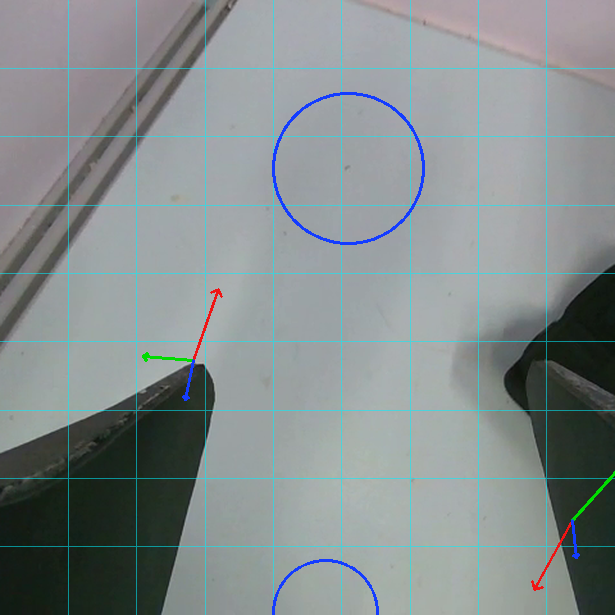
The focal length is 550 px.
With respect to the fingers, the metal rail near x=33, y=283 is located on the left.
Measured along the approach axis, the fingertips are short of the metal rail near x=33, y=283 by 0.187 m.
